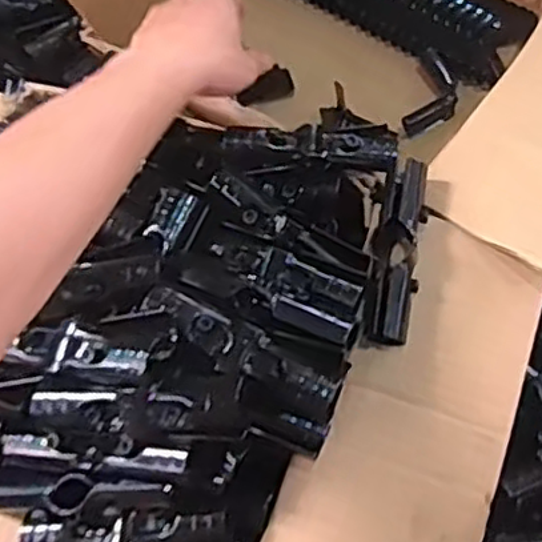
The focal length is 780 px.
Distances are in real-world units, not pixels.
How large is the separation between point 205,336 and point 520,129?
28.0 cm

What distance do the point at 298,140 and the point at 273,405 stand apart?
0.20 meters

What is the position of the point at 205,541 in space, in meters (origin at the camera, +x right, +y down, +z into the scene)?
(-0.036, 0.164, 0.536)

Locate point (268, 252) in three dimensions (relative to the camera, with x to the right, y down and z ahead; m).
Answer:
(0.000, -0.014, 0.553)

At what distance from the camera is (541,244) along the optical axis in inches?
20.95

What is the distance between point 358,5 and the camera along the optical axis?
773 mm

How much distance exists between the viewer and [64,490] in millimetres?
534

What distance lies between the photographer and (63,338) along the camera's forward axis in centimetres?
52.0

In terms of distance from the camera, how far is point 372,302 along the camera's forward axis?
0.54m

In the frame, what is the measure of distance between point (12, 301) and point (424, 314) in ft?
0.93

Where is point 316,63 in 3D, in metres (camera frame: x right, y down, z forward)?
(0.045, -0.210, 0.774)

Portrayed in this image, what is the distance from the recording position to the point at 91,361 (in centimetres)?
50.9

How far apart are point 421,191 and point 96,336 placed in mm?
235

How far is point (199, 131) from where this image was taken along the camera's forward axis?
0.61 meters

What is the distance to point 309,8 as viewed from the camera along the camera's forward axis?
0.79 m

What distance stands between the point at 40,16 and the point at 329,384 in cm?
48.1

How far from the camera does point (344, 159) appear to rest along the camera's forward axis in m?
0.59

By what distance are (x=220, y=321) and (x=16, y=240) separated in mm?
167
